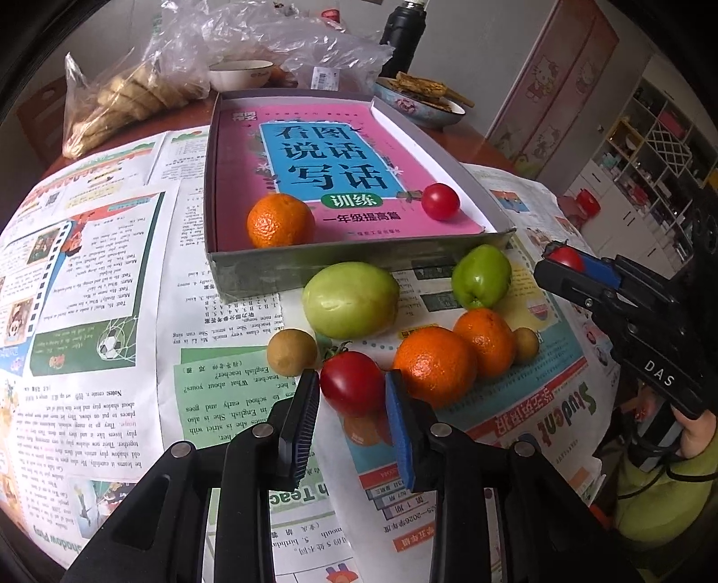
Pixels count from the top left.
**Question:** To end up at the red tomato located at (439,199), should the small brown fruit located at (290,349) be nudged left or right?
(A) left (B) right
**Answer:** B

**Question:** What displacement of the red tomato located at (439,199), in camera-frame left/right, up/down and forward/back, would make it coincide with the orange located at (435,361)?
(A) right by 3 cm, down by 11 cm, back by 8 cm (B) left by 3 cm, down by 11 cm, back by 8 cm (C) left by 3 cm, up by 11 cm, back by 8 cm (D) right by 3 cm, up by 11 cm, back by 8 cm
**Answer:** B

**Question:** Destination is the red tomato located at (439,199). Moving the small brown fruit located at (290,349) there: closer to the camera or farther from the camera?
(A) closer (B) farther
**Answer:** B

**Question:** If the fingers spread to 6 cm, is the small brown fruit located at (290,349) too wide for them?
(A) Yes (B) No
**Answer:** B

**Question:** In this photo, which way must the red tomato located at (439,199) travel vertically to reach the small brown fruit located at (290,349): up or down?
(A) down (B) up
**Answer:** A

